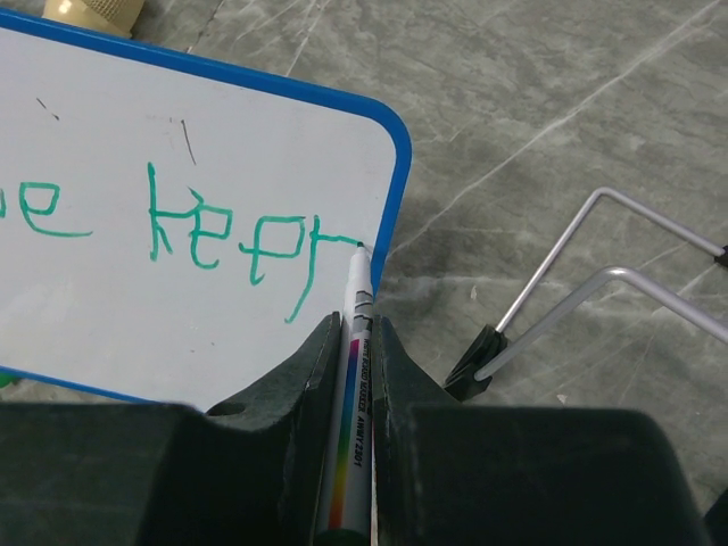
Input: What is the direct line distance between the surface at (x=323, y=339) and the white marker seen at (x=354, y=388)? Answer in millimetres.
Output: I'd say 19mm.
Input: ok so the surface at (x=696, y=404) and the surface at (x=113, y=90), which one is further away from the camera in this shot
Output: Probably the surface at (x=696, y=404).
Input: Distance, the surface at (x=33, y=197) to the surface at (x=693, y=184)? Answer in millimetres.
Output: About 342mm.
